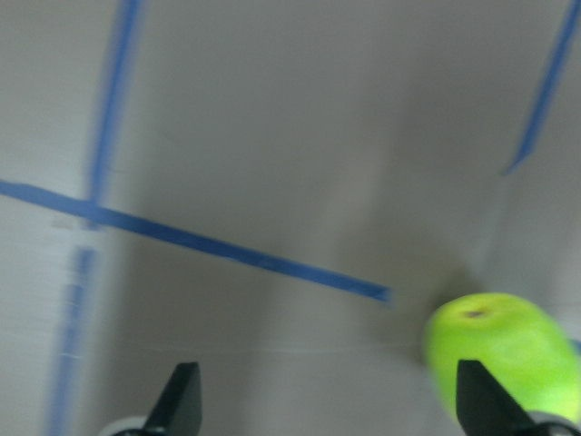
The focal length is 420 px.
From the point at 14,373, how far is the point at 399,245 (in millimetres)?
244

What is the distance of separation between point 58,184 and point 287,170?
0.414ft

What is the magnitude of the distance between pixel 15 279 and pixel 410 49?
0.854ft

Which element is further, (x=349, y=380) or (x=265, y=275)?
(x=349, y=380)

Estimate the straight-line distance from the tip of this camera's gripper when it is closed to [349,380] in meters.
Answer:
0.132

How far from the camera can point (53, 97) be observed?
8.69 inches

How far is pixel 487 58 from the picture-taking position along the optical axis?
0.826ft

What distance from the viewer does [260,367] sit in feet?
0.882

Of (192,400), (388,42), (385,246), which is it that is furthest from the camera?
(385,246)

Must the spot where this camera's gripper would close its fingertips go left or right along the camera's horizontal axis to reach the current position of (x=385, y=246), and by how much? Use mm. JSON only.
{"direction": "right", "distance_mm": 46}

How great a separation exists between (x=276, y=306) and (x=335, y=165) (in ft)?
0.308

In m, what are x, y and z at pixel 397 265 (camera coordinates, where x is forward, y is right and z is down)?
(0.269, 0.067, 0.029)

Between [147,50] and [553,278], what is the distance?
0.294 meters

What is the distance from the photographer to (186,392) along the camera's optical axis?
128 mm

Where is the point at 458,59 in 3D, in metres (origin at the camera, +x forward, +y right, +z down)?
(0.249, 0.098, -0.095)

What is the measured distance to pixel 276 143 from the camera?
24.3cm

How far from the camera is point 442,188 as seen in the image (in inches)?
10.38

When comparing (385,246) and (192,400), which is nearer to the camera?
(192,400)

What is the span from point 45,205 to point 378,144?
191 mm

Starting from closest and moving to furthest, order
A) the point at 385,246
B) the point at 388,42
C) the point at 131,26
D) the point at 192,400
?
the point at 192,400, the point at 131,26, the point at 388,42, the point at 385,246

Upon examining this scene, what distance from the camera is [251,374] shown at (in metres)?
0.269

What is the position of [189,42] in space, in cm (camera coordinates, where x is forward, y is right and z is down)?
(22.5, -5.5, -9.5)

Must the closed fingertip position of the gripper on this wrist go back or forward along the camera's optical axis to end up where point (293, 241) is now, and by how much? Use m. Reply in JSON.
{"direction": "forward", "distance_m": 0.096}

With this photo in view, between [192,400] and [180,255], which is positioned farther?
[180,255]

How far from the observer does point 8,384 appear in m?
0.248

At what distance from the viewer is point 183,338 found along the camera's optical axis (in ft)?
0.845

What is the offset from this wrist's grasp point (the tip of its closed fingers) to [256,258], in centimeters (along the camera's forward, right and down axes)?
(9.4, -3.4, -3.4)
